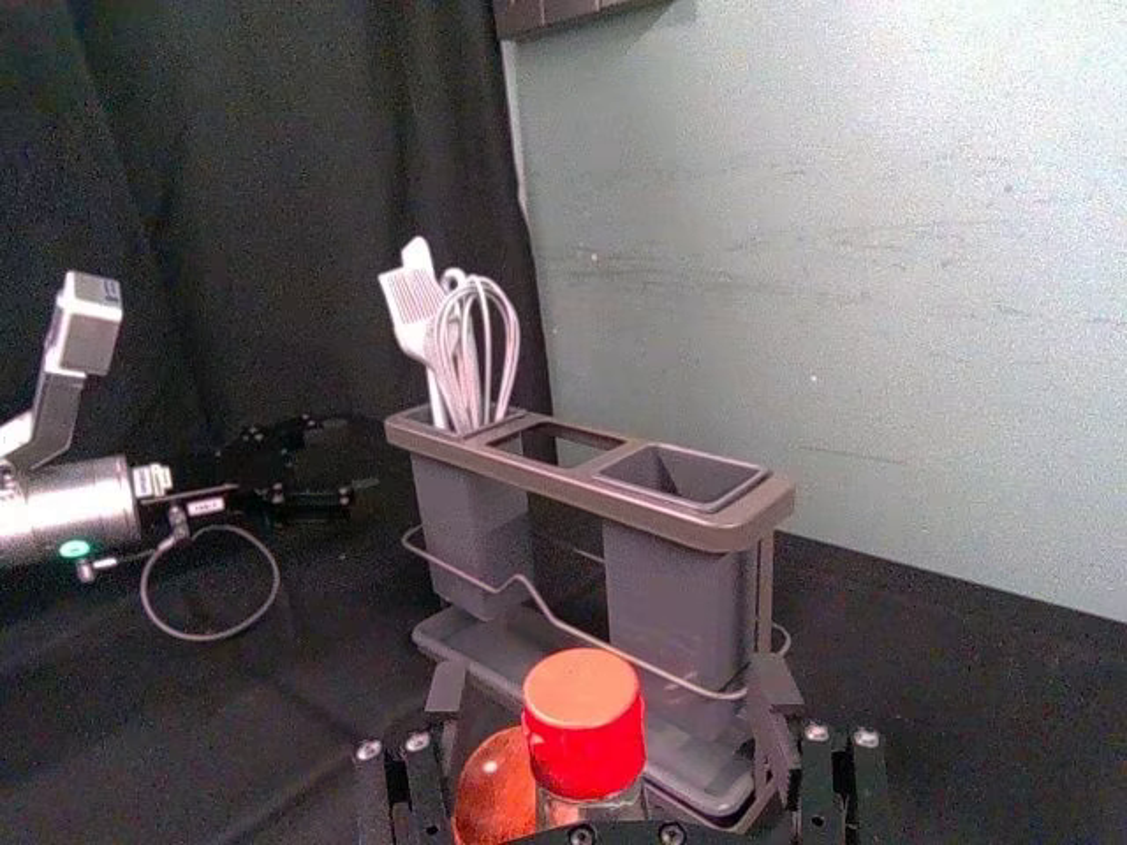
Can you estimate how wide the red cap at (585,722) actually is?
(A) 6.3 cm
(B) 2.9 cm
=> B
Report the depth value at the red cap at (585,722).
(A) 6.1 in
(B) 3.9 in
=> A
